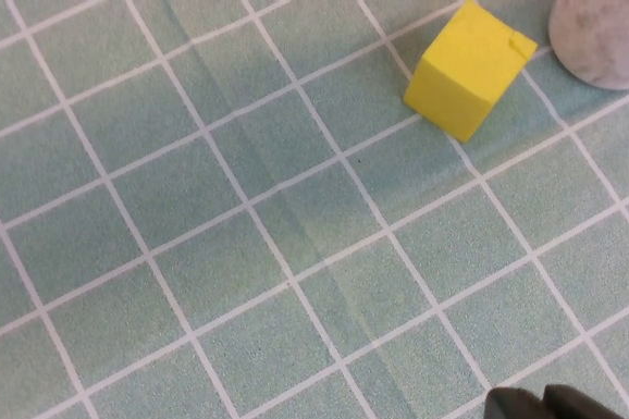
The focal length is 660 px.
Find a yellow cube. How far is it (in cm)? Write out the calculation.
Position in the image: (477, 54)
Endpoints: (431, 45), (501, 95)
Apparent size = √((501 − 431)² + (95 − 45)²) = 86 px
True size ≈ 3.5 cm
Depth = focal length × true size ÷ apparent size = 660 × 3.5 ÷ 86 = 26.9 cm
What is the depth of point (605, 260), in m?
0.287
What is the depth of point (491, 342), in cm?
27.6
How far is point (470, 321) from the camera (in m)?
0.278
